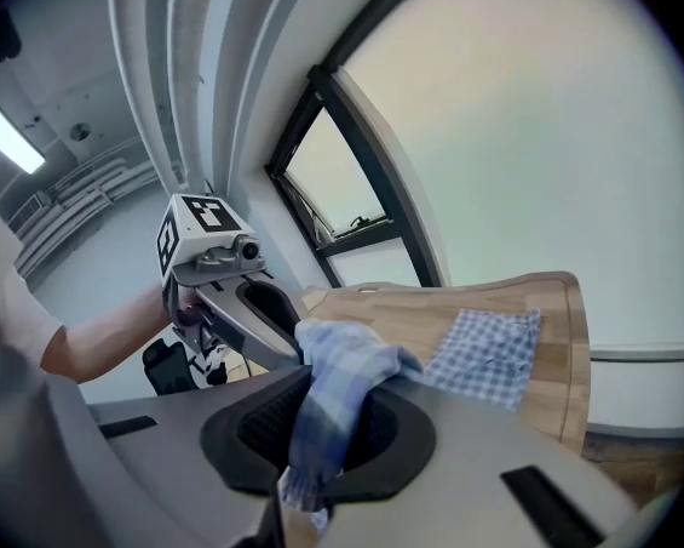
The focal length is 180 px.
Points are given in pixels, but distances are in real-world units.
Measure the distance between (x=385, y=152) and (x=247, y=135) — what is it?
2.656ft

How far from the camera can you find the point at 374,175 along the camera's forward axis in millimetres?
790

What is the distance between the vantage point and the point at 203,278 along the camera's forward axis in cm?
12.7

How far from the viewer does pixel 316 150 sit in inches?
42.37

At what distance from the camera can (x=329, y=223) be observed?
1.535 metres

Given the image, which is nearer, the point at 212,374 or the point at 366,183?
the point at 366,183

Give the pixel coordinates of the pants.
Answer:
(490, 352)

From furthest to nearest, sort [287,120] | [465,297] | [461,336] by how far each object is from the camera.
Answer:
[287,120], [465,297], [461,336]

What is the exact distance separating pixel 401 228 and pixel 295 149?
889mm

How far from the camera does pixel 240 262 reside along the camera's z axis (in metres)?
0.162

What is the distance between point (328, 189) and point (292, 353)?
52.43 inches

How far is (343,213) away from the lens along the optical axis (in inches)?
53.01

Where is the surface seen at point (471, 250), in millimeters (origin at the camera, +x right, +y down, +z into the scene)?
(605, -108, 771)

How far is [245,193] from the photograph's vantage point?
131.9 centimetres

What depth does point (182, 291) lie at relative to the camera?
12.2 centimetres

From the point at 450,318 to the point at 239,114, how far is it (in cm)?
141.5

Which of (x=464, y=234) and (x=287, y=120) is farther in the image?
(x=287, y=120)

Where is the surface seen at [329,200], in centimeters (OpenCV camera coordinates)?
(-8.6, -56.0, 134.2)
